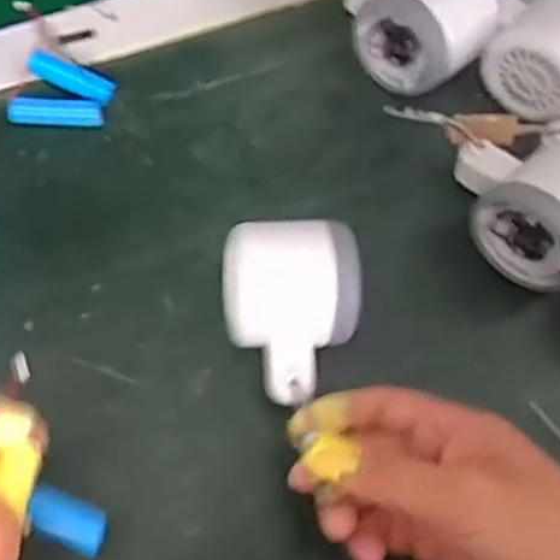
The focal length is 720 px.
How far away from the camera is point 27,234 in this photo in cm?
36.9

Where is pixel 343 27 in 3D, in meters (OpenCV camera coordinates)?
(0.034, -0.148, 0.435)

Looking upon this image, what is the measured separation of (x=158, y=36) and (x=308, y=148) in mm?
114

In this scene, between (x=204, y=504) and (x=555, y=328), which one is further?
(x=555, y=328)

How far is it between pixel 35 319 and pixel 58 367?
30mm

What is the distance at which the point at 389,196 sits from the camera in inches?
16.06

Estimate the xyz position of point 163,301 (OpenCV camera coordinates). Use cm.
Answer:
(-6.2, 1.1, 37.0)

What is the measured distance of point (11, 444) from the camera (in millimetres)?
244

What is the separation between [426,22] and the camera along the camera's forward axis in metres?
0.387

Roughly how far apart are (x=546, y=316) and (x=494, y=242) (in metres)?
0.045

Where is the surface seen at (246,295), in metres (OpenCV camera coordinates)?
(-0.018, 0.007, 0.339)

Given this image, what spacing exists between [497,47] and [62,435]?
0.307 m

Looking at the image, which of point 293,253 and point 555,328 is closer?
point 293,253

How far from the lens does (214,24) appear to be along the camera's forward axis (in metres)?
0.434

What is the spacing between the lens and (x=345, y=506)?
29.8 centimetres

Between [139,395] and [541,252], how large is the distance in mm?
208

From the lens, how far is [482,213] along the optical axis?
0.392 meters

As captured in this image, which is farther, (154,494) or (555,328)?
(555,328)

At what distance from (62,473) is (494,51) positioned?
31.7 centimetres

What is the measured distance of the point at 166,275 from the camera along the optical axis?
376mm

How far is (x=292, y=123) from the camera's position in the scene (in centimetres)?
42.0
